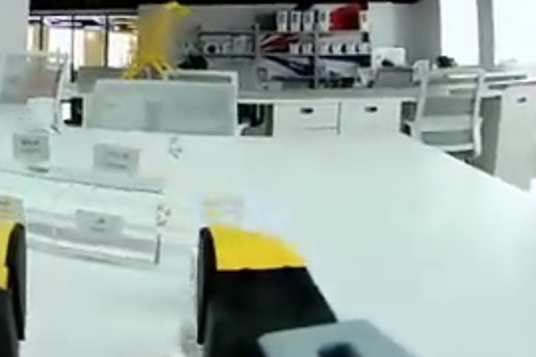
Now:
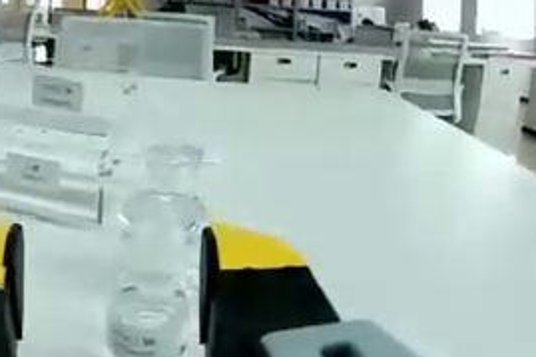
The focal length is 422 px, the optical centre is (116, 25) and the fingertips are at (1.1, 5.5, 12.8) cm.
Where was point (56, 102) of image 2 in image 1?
[116, 166]
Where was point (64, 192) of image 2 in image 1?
[127, 241]
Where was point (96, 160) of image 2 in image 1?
[153, 213]
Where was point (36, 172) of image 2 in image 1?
[102, 225]
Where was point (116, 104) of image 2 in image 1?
[166, 166]
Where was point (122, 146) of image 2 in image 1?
[173, 200]
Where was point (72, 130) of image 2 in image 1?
[131, 189]
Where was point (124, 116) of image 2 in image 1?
[173, 175]
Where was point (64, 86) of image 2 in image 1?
[122, 152]
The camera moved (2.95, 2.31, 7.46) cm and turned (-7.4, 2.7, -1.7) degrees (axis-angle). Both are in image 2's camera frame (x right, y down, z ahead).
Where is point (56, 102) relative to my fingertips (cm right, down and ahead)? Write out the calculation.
In image 1: (116, 166)
Lens distortion: small
Corrected for the turn = (116, 166) rotated by (7.4, -2.7, 1.7) degrees = (93, 107)
Disparity in x = 93 − 56 = 37 px
Pixels from centre = 93 − 116 = -23 px
Depth = (focal length × move right − pixels from centre × move ahead) ÷ disparity = (422 × 2.95 − (-23) × 7.46) ÷ 37 = (1244.9 − (-171.58)) ÷ 37 = 1416.48 ÷ 37 = 38.3 cm
Right of the camera ≈ -5.5 cm
Down from the camera ≈ 7.1 cm
Offset = (right, down, depth) − fingertips = (-5.5, 7.1, 38.3) − (1.1, 5.5, 12.8) = (-6.6, 1.6, 25.5) cm
If I closed now, would that point be between the fingertips? no
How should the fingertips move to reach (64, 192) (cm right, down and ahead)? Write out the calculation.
In image 1: (127, 241)
Lens distortion: too large to triangulate
Depth ≈ 33.6 cm
Right of the camera ≈ -4.4 cm
Down from the camera ≈ 14.2 cm
Offset = (right, down, depth) − fingertips = (-4.4, 14.2, 33.6) − (1.1, 5.5, 12.8) = (-5.5, 8.7, 20.8) cm
If I closed now, would that point be between the fingertips? no
